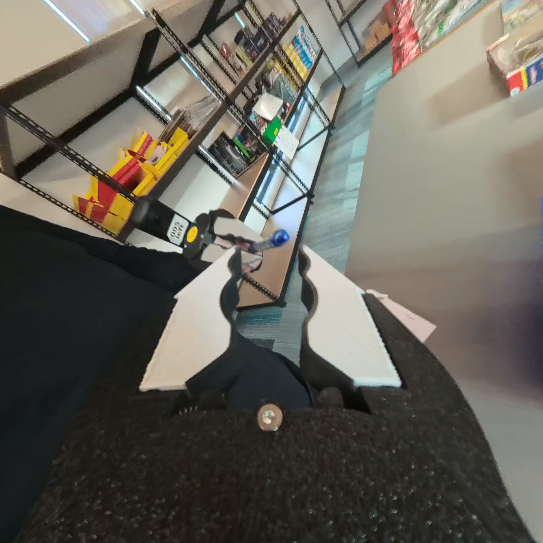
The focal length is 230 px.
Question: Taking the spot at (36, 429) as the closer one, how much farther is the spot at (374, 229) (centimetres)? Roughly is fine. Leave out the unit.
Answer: 35

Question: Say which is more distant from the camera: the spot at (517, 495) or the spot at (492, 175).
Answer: spot at (492, 175)

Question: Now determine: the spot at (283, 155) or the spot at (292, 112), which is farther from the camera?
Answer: spot at (283, 155)

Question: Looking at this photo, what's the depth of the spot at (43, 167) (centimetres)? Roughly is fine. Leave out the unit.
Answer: 145

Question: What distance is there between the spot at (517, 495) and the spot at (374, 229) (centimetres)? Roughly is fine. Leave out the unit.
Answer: 44

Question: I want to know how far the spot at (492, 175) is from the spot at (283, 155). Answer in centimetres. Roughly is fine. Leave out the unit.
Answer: 315

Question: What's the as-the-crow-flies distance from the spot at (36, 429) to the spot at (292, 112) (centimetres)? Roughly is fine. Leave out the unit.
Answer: 294

